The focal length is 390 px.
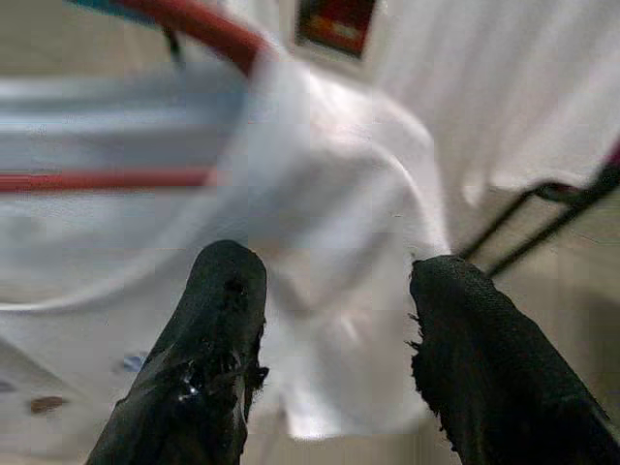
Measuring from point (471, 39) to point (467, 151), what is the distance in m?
0.159

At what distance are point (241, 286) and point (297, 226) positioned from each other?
0.119 ft

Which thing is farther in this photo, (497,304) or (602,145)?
(602,145)

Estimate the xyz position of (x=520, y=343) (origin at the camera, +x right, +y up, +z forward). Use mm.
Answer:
(34, -19, 63)

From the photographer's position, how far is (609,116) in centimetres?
39.4

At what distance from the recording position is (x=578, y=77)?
41.9 centimetres

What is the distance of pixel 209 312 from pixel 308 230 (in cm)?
4.9

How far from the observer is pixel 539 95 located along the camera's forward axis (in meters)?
0.466

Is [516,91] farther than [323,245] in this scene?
Yes

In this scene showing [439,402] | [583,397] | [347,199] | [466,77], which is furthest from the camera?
[466,77]

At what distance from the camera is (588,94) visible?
0.408 meters

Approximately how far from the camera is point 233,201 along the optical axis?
0.099m

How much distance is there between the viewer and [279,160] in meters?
0.095

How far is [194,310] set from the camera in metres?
0.068

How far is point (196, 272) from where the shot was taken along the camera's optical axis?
81 mm

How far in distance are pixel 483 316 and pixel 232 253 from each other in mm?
51

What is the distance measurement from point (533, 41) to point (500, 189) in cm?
18.8

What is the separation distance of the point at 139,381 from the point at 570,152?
49.7 centimetres

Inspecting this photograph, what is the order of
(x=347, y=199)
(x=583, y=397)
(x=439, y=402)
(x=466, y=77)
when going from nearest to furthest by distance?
(x=583, y=397) < (x=439, y=402) < (x=347, y=199) < (x=466, y=77)

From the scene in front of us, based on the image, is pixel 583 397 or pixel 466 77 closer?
pixel 583 397

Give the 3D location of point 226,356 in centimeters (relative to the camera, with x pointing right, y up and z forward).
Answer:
(-1.3, -2.0, 6.2)

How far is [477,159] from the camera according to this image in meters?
0.587

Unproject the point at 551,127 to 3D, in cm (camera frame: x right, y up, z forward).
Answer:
(27.7, 11.6, 44.6)
